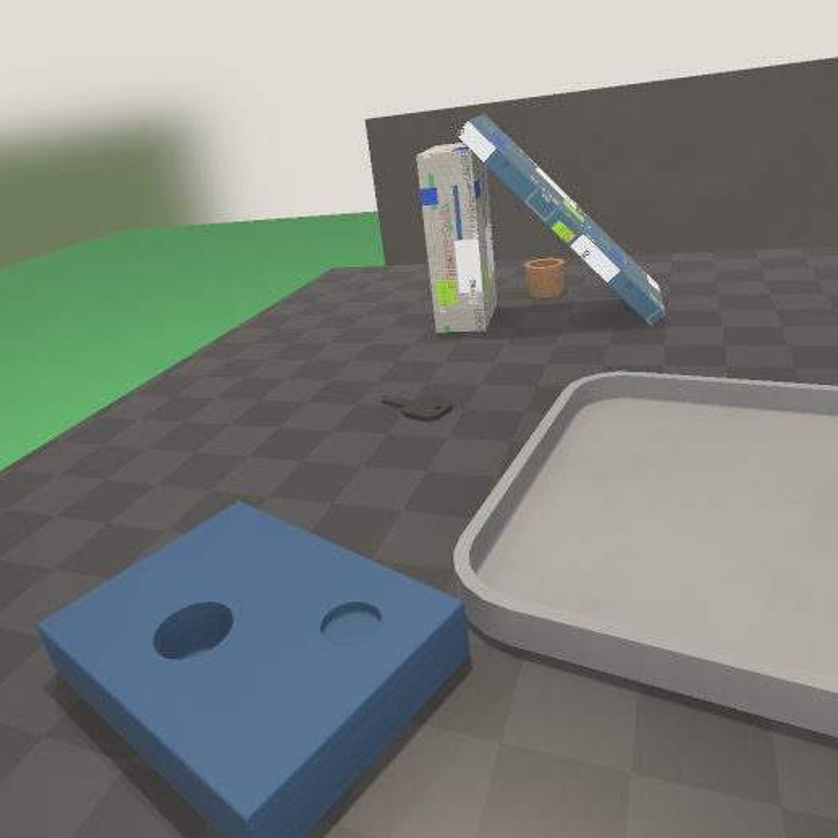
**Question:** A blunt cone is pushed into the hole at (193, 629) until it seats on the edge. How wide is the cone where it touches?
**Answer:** 25 millimeters

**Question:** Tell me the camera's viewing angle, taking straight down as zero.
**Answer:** 64 deg

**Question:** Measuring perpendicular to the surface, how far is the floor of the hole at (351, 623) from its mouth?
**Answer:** 3 millimeters

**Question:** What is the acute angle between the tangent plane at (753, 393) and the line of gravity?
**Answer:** 1 deg

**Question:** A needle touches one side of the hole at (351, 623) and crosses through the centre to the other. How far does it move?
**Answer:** 19 millimeters

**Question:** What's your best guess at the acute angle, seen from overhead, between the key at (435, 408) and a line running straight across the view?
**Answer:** 38 deg

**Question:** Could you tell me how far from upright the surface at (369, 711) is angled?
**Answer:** 1 deg

